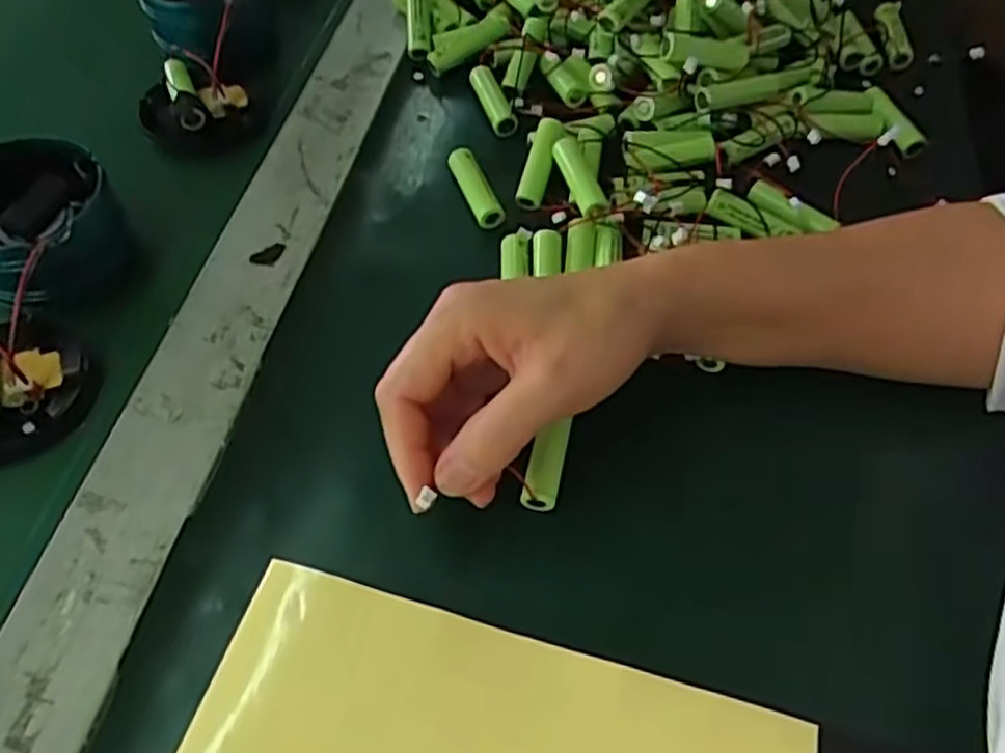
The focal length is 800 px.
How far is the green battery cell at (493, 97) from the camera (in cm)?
46.3
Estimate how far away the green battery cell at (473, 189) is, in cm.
42.1
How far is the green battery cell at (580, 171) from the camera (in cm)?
40.7
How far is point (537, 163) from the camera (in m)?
0.417
